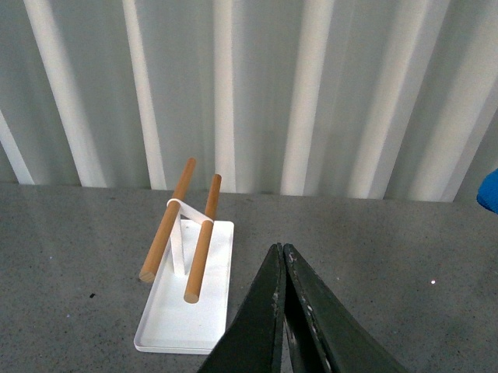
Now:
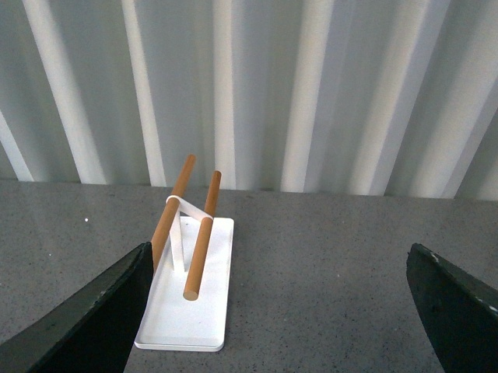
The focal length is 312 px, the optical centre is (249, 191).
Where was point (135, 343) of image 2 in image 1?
[136, 346]
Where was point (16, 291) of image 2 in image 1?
[17, 294]
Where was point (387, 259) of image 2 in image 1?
[386, 263]
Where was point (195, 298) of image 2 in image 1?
[196, 301]
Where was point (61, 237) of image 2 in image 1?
[61, 240]
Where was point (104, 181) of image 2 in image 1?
[105, 184]
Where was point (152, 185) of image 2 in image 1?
[153, 188]
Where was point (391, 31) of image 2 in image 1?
[390, 36]
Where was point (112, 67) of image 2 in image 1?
[113, 72]
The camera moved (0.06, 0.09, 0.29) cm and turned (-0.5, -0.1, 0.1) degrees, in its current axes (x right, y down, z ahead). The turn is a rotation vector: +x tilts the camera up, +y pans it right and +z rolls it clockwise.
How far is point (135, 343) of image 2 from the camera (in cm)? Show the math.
Match in image 1: (136, 346)
Lens distortion: small
Without the rotation = (136, 346) rotated by (0.5, 0.1, -0.1) degrees = (137, 343)
Parallax in x = 137 - 135 = 2 px, too small to triangulate
Depth ≈ 36.7 cm
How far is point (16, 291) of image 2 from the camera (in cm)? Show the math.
Match in image 1: (17, 294)
Lens distortion: small
Without the rotation = (17, 294) rotated by (0.5, 0.1, -0.1) degrees = (19, 291)
Parallax in x = 19 - 16 = 3 px, too small to triangulate
Depth ≈ 43.2 cm
